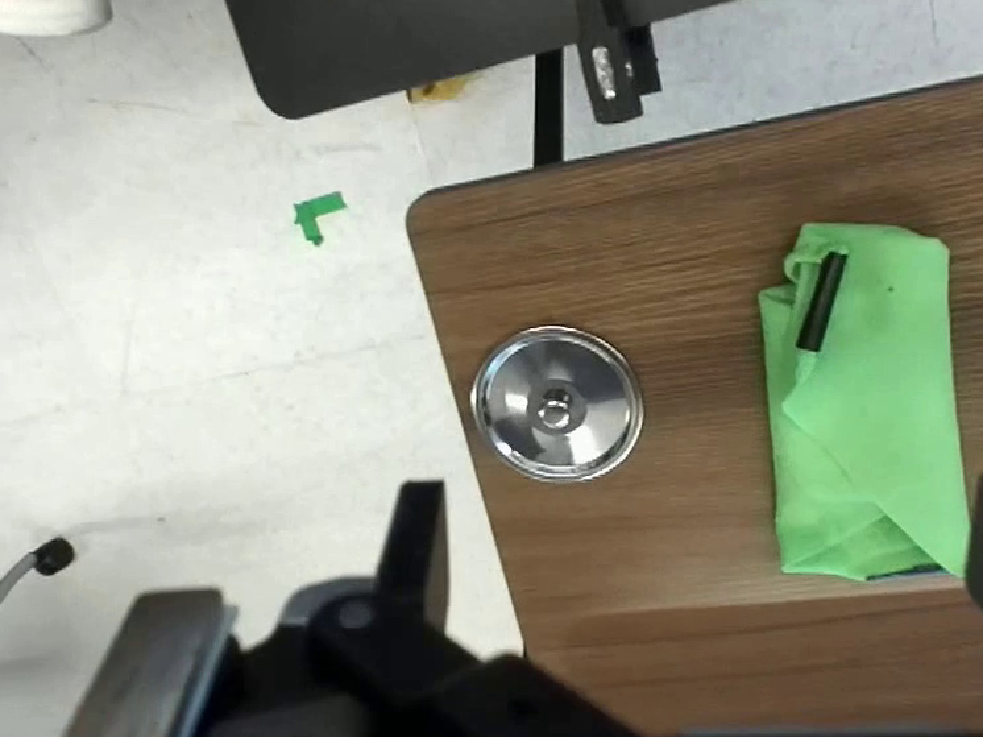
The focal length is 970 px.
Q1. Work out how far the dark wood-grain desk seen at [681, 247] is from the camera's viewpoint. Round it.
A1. About 0.52 m.

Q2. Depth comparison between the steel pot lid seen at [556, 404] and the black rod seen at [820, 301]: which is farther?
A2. The steel pot lid.

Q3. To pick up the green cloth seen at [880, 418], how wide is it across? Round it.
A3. About 0.10 m.

